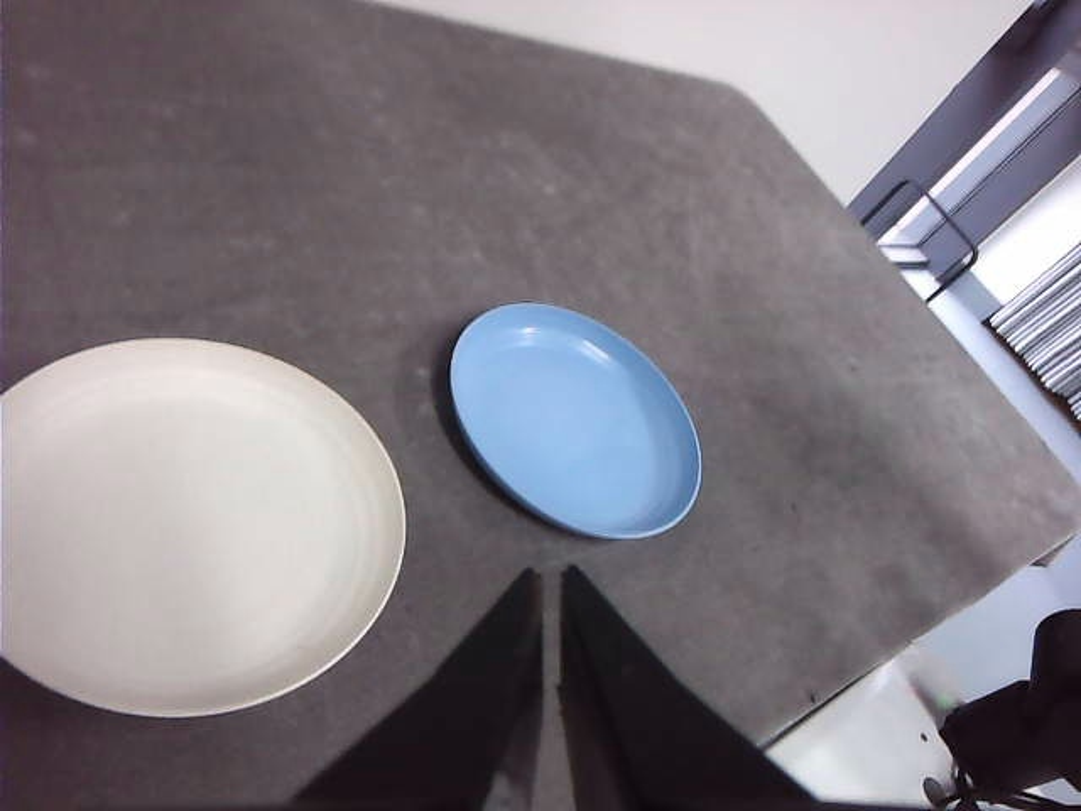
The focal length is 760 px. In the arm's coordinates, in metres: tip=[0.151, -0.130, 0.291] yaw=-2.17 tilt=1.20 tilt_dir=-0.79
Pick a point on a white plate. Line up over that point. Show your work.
White plate: pixel (176, 516)
Where the gripper would land: below the picture
Gap right in the picture ≈ -0.083 m
Gap up in the picture ≈ 0.170 m
Picture right, in the arm's axes = (cos(yaw), sin(yaw)) = (cos(-2.17), sin(-2.17)) = (-0.564, -0.826)
Picture up, in the arm's axes = (-sin(yaw), cos(yaw)) = (0.826, -0.564)
Move = gap right · picture right + gap up · picture up = -0.083 · (-0.564, -0.826) + 0.170 · (0.826, -0.564) = (0.187, -0.027) m
Goal = tip + move = (0.151, -0.130) + (0.187, -0.027) = (0.338, -0.157) m
Distance to move = √(0.187² + (-0.027)²) = 0.189 m
Lined up before the move (within 0.02 m)? 0.189 ≥ 0.02, so no
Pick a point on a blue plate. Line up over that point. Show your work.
Blue plate: pixel (575, 418)
Where the gripper would land: below the picture
Gap right in the picture ≈ 0.139 m
Gap up in the picture ≈ 0.325 m
Picture right, in the arm's axes = (cos(yaw), sin(yaw)) = (cos(-2.17), sin(-2.17)) = (-0.564, -0.826)
Picture up, in the arm's axes = (-sin(yaw), cos(yaw)) = (0.826, -0.564)
Move = gap right · picture right + gap up · picture up = 0.139 · (-0.564, -0.826) + 0.325 · (0.826, -0.564) = (0.190, -0.298) m
Goal = tip + move = (0.151, -0.130) + (0.190, -0.298) = (0.341, -0.428) m
Distance to move = √(0.190² + (-0.298)²) = 0.353 m
Lined up before the move (within 0.02 m)? 0.353 ≥ 0.02, so no
